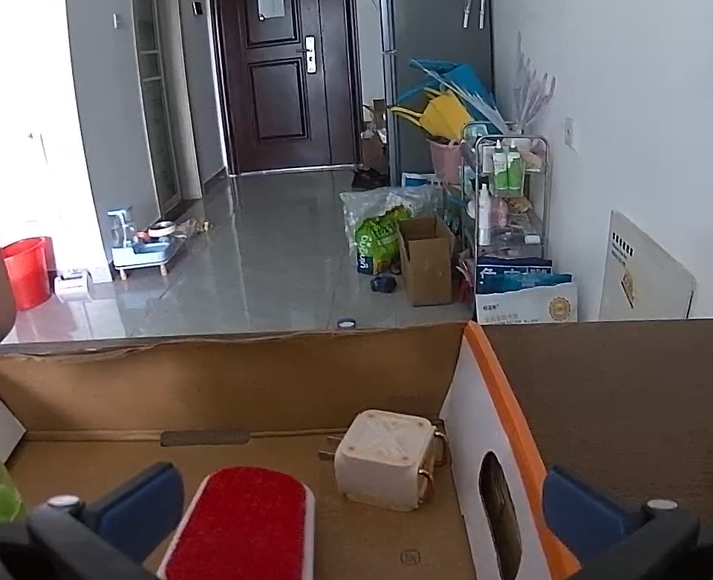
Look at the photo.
* **3D distance between the cream plug adapter at (386, 460) and the cardboard box at (501, 390):** 6 cm
* **deeper of the red-topped brush at (241, 538) and the cream plug adapter at (386, 460):** the cream plug adapter
* **point (56, 178) depth (from camera):** 243 cm
* **the cardboard box at (501, 390) z-depth:** 24 cm
* **distance from camera to point (414, 425):** 28 cm
* **distance between point (184, 23) and the red-topped brush at (241, 538):** 411 cm
* **camera depth of point (140, 150):** 309 cm
* **distance point (184, 563) to point (414, 425):** 14 cm
